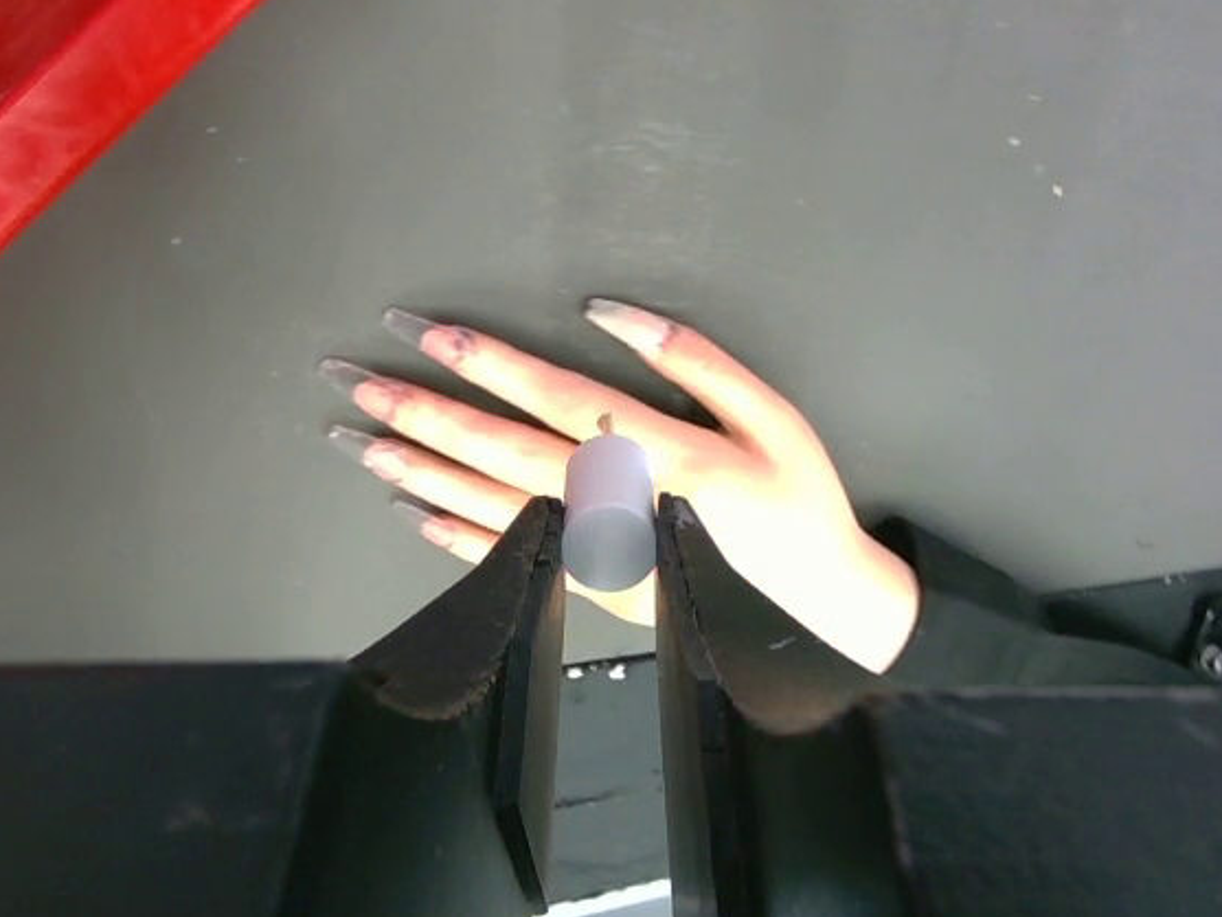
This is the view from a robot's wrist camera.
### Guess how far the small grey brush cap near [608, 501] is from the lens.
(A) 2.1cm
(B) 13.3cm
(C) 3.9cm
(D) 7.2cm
(B) 13.3cm

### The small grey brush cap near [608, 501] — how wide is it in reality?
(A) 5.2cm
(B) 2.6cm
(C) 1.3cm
(C) 1.3cm

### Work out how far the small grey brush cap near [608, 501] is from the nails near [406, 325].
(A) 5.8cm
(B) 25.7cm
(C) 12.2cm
(C) 12.2cm

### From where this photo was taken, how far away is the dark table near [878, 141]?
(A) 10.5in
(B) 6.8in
(A) 10.5in

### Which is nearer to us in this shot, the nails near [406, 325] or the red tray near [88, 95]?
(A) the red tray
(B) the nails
(A) the red tray

